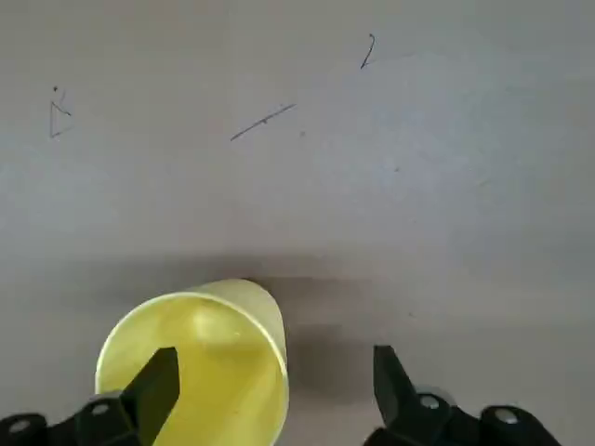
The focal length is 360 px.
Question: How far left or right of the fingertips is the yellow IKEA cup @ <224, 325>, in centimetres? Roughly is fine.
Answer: 4 centimetres left.

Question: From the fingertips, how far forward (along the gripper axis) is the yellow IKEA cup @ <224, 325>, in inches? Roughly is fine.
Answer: Roughly 2 inches.

